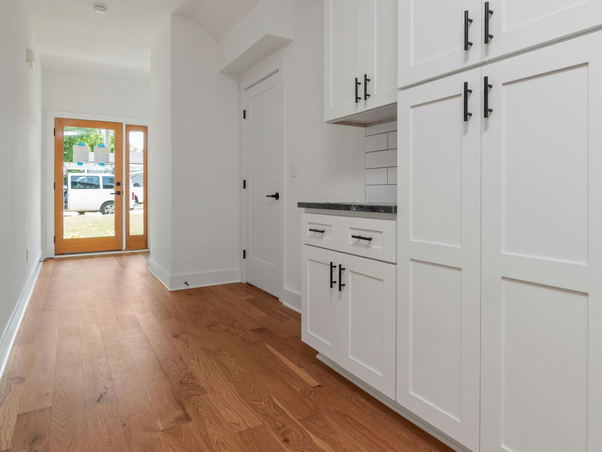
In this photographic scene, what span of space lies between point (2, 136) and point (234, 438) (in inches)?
85.2

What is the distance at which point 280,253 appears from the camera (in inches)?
137

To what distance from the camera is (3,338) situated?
2.37m

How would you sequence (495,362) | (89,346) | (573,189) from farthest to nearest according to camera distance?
(89,346)
(495,362)
(573,189)

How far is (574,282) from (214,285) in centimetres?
353

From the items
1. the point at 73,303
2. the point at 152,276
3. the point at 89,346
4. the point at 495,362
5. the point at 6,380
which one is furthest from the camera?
the point at 152,276

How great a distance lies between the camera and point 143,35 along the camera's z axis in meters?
4.52

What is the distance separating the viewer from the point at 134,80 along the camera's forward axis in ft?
21.1

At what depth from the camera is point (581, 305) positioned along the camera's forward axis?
101 cm

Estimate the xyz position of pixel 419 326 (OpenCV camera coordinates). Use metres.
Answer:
(0.46, 0.39, 1.49)

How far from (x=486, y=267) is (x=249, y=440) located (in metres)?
1.09

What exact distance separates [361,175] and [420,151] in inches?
45.2

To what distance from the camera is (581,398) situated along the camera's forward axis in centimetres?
102

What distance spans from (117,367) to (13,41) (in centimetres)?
246

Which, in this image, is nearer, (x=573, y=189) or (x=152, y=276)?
(x=573, y=189)

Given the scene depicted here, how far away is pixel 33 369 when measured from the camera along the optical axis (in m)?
2.16

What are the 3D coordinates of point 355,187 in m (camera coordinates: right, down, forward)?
(0.38, -0.26, 2.66)

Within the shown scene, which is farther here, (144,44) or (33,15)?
(144,44)

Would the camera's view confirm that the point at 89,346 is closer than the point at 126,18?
Yes

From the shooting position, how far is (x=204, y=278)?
13.5 ft

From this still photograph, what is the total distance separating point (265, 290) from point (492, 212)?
9.32 feet

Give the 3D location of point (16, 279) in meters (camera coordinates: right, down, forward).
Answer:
(-2.15, 0.40, 2.99)

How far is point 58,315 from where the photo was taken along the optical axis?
3158 millimetres
